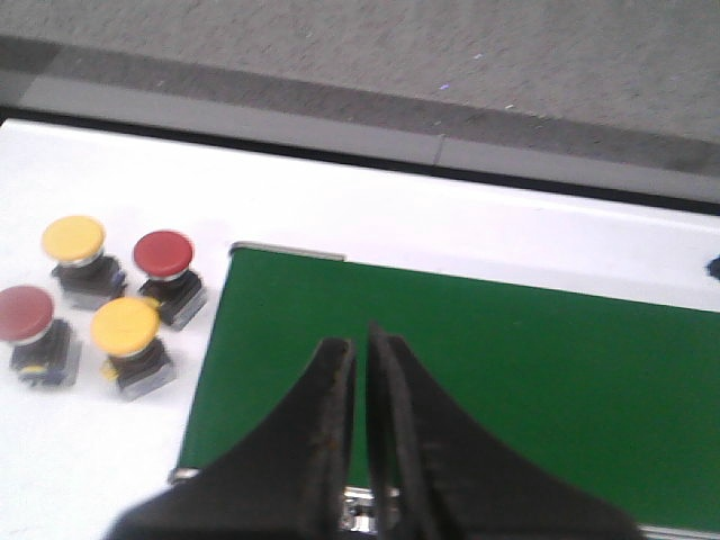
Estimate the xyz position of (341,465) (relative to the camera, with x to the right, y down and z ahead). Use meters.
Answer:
(-0.003, 0.032, 0.082)

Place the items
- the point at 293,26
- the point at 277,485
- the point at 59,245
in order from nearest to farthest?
the point at 277,485 < the point at 59,245 < the point at 293,26

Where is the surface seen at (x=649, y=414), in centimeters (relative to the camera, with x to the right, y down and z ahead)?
(17.8, 10.5, 34.4)

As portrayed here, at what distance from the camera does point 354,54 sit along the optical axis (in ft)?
1.642

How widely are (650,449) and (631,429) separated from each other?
0.014m

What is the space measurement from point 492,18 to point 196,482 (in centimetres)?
59.1

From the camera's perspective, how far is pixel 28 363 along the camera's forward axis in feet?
1.119

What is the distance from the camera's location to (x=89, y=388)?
0.376 metres

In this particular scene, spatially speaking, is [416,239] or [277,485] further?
[416,239]

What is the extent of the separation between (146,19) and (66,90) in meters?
0.097

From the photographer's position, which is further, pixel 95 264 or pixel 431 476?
pixel 95 264

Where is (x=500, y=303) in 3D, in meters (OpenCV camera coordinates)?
(0.096, 0.040, 0.380)

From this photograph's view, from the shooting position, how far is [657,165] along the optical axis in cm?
51.9

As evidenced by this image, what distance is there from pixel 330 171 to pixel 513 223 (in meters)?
0.183

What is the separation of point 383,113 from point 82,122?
0.290 meters

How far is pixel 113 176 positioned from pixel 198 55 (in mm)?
132

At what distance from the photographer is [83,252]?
1.171 feet

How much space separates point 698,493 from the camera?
1.041ft

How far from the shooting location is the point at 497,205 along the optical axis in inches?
21.18

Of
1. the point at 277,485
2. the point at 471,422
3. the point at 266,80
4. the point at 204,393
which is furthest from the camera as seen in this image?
the point at 266,80

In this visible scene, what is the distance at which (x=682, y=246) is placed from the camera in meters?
0.531

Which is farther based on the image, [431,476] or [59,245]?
[59,245]

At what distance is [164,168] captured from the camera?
0.512 meters
